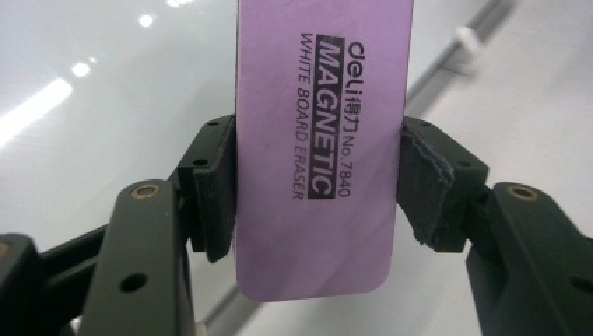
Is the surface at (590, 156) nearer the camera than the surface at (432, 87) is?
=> yes
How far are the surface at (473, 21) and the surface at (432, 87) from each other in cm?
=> 5.4cm
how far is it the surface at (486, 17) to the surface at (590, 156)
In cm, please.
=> 14.9cm
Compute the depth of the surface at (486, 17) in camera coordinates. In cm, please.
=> 26.3cm
